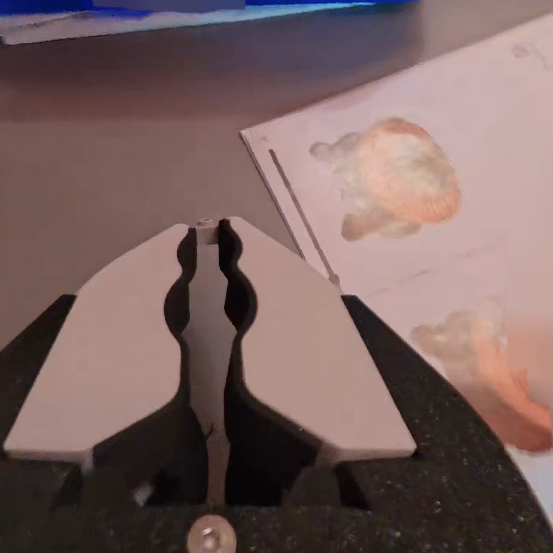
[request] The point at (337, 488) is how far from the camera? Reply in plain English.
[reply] Roughly 0.063 m.
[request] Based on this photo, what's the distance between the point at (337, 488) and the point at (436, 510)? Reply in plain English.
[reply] I get 0.013 m.
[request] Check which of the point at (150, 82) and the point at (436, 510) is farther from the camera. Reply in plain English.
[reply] I think the point at (150, 82).
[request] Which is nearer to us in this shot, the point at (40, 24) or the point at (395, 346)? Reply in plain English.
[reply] The point at (395, 346) is in front.
